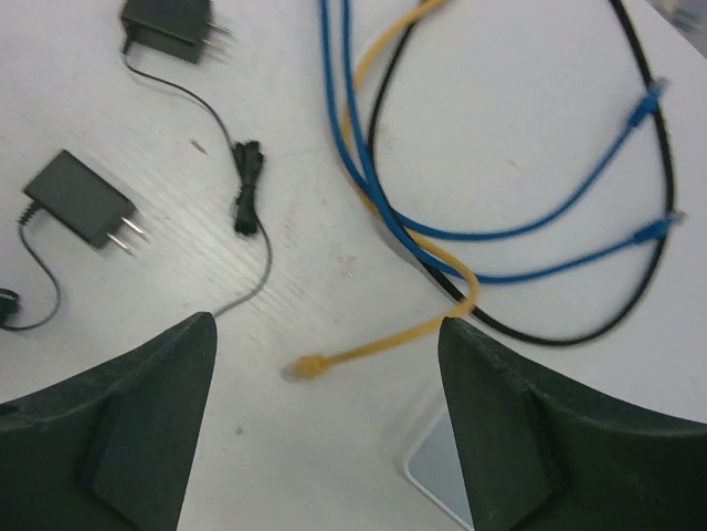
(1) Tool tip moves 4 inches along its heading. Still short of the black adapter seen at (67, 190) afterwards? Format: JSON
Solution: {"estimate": true}
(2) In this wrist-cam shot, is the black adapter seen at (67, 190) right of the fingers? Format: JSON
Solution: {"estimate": false}
